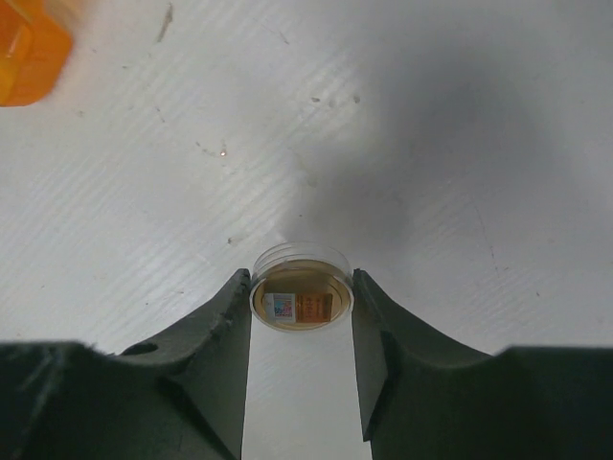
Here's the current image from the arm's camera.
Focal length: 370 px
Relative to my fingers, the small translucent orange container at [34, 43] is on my left.
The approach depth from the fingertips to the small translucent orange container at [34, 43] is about 7.0 cm.
